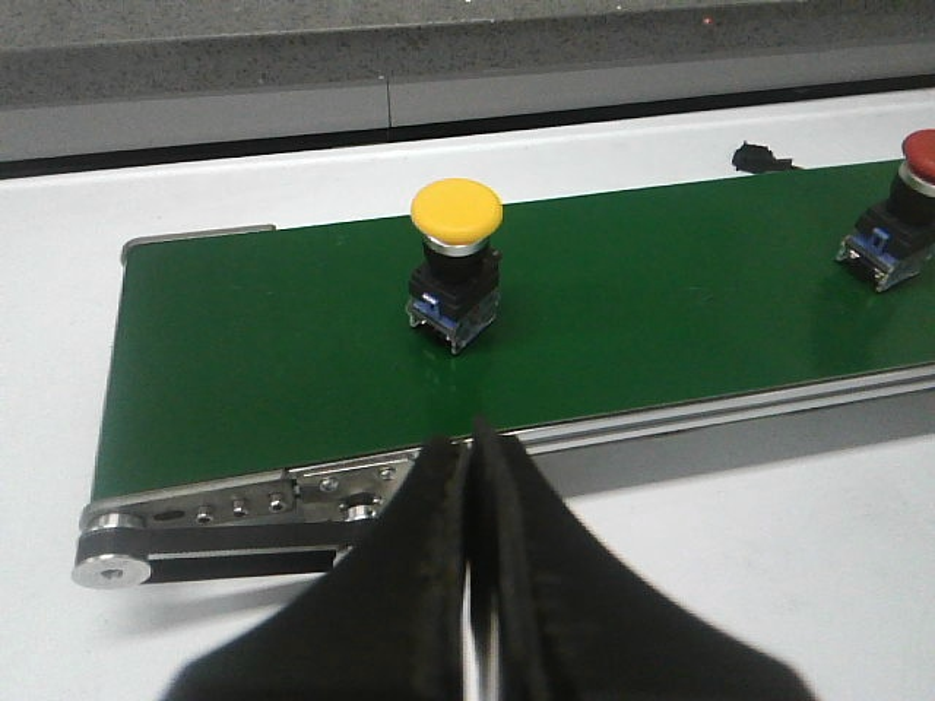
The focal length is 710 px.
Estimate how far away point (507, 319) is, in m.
0.351
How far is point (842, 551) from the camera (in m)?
0.348
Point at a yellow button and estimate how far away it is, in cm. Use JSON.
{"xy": [456, 211], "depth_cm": 28.5}
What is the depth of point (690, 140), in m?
0.576
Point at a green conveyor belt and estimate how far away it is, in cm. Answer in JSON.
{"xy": [268, 351], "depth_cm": 33.5}
